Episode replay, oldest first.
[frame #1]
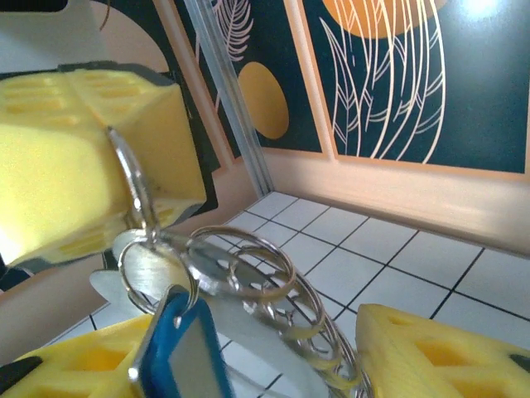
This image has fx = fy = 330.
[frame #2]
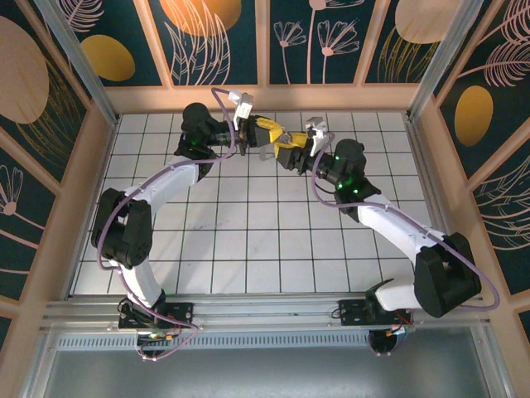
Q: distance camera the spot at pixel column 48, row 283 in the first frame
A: 63.7 centimeters or so.
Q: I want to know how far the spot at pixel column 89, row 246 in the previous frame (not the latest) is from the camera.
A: Estimated at 7.8 centimeters.
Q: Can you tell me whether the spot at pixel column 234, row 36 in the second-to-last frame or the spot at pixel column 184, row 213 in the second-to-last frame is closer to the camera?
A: Pretty sure it's the spot at pixel column 184, row 213 in the second-to-last frame.
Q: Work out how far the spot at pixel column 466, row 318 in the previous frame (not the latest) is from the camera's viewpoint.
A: The spot at pixel column 466, row 318 in the previous frame (not the latest) sits about 39.3 centimeters away.
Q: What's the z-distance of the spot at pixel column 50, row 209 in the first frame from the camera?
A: Maybe 6.4 centimeters.
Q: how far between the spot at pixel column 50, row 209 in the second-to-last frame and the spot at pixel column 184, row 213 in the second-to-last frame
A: ~3.5 centimeters
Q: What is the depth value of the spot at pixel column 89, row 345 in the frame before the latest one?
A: It's about 7.1 centimeters away.
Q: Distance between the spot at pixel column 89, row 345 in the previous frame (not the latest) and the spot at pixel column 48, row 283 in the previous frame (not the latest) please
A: Close to 69.8 centimeters.
